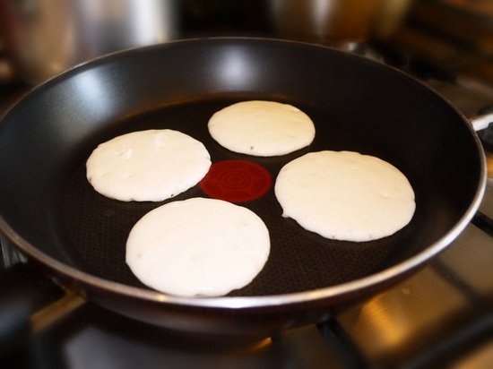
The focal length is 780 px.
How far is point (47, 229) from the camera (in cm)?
53.2
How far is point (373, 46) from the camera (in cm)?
75.1
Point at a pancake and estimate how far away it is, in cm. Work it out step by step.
Position in the image: (198, 248)
Edge pixels: (126, 252), (268, 243)
Apparent size = √((268 - 126)² + (252 - 243)²) = 142 px
Physical size ≈ 9.4 cm
Depth = focal length × physical size / apparent size = 780 × 9.4 / 142 = 51.6 cm
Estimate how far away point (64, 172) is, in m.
0.58
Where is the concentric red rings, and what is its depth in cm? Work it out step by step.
Position in the image: (236, 181)
Edge pixels: (200, 183), (271, 180)
Apparent size = √((271 - 200)² + (183 - 180)²) = 71 px
Physical size ≈ 5.3 cm
Depth = focal length × physical size / apparent size = 780 × 5.3 / 71 = 58.2 cm
